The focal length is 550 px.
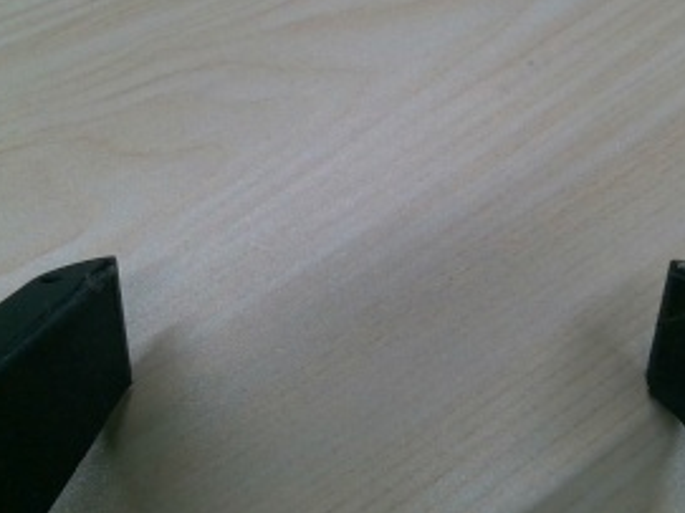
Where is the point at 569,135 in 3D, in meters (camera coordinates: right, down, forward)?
(0.051, -0.027, 0.122)

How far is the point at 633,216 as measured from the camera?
113 millimetres

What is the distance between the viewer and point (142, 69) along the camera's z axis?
13.0 centimetres

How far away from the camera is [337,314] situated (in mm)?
104

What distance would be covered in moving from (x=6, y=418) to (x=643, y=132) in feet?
0.43

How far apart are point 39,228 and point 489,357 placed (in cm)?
9.3

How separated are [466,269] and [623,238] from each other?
0.03 m

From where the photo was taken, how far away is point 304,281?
0.351 feet

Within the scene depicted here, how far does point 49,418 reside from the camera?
0.07m

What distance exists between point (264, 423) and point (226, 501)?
0.045ft

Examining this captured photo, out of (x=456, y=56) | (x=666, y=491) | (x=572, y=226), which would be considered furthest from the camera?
(x=456, y=56)

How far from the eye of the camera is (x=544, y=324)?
10.3 cm

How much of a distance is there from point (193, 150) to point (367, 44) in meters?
0.05

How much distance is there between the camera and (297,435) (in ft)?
0.31

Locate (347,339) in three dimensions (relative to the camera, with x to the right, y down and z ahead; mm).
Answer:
(1, 15, 102)

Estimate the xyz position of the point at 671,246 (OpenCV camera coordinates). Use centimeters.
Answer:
(6.6, -0.2, 11.0)

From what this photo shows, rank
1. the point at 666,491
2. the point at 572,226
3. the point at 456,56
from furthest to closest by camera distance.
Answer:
the point at 456,56, the point at 572,226, the point at 666,491

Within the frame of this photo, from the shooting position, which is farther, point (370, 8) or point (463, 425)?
point (370, 8)

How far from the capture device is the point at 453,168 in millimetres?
118

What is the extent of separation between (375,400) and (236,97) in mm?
76

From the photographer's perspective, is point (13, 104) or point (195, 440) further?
point (13, 104)

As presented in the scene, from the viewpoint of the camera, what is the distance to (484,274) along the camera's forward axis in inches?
4.24

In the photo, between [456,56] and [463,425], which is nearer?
[463,425]
